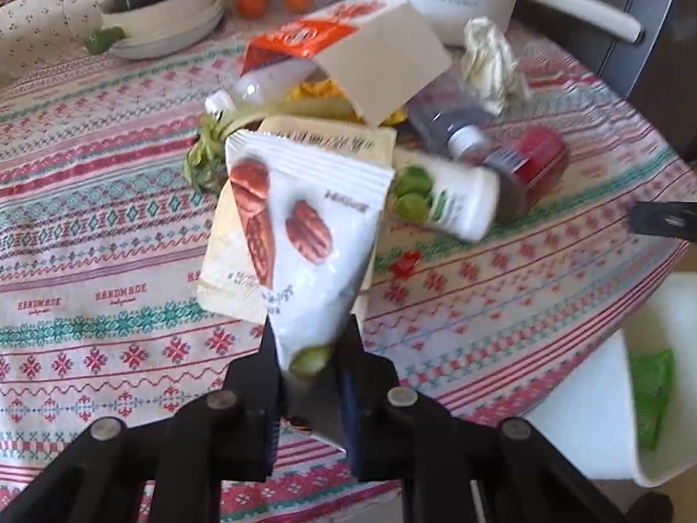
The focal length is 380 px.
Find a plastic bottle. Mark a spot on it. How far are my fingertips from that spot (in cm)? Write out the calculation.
Where the fingertips would meet: pixel (309, 331), depth ≈ 13.1 cm
Plastic bottle: pixel (436, 193), depth ≈ 22.8 cm
Ahead = object depth - fingertip depth = 22.8 - 13.1 = 9.7 cm
Right of the fingertips ≈ 8.0 cm
Down from the fingertips ≈ -6.0 cm
Straight-line distance = √(ahead² + right² + down²) = √(9.7² + 8.0² + (-6.0)²) = 13.9 cm
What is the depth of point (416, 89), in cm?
26.4
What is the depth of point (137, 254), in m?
0.249
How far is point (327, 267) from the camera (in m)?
0.078
